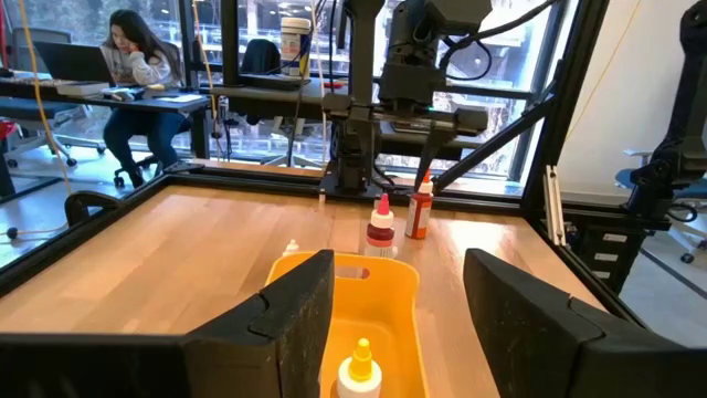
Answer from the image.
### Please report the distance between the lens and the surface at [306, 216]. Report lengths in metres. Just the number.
0.63

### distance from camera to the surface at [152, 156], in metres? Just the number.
2.43

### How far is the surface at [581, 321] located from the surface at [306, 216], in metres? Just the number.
0.58

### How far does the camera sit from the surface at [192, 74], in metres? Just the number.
3.16

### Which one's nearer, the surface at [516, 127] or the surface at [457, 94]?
surface at [516, 127]

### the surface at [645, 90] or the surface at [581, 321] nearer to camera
surface at [581, 321]

